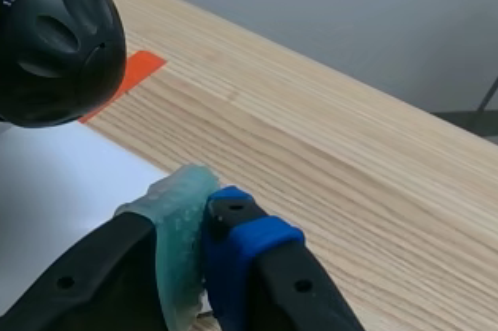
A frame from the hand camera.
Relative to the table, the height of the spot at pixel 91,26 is 13.5 centimeters.
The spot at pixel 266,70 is 0.0 centimeters above the table.
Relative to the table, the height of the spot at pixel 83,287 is 15.6 centimeters.
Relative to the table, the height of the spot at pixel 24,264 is 5.3 centimeters.
